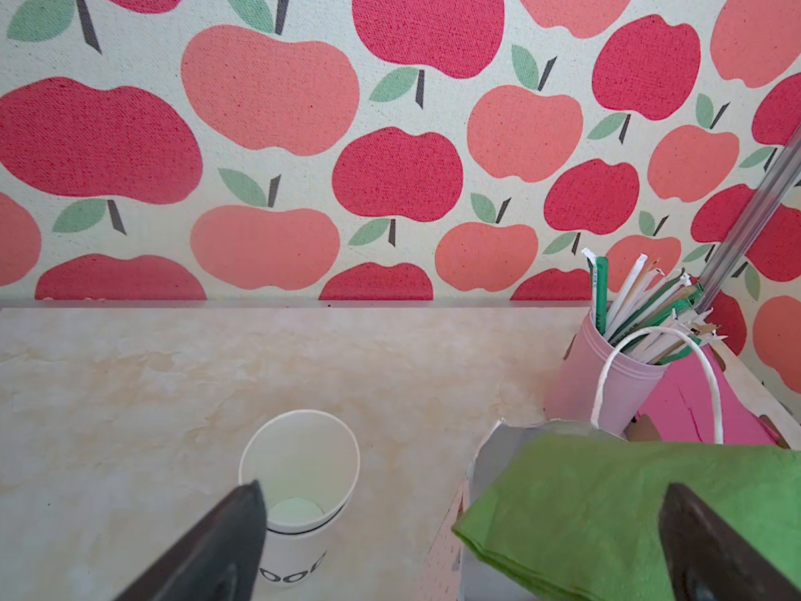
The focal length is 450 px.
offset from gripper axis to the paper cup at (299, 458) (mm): left 144 and down 247
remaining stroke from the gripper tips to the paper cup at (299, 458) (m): 0.21
